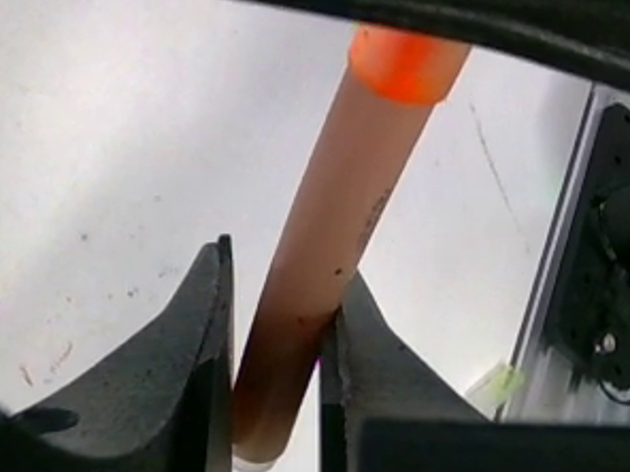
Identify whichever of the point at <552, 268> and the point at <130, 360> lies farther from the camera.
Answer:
point at <552, 268>
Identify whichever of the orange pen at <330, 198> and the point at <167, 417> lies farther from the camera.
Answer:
orange pen at <330, 198>
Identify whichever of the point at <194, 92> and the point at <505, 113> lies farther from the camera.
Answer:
point at <505, 113>
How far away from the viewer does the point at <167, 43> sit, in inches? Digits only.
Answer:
16.2
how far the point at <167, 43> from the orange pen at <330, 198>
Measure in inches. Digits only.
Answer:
13.0
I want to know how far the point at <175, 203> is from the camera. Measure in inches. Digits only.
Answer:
15.4
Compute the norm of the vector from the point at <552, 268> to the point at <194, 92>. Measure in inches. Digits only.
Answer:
9.7
